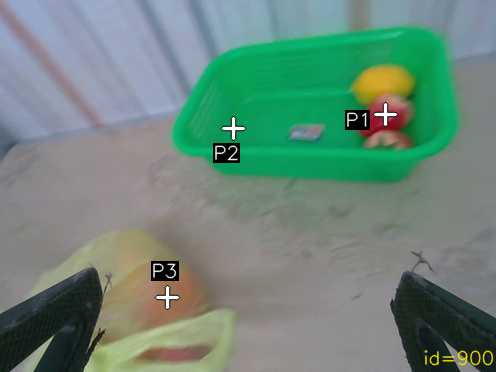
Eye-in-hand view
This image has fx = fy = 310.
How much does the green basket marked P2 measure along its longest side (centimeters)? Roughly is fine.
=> 37 cm
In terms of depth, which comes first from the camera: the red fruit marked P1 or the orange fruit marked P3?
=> The orange fruit
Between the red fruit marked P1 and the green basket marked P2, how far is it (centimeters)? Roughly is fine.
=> 26 cm
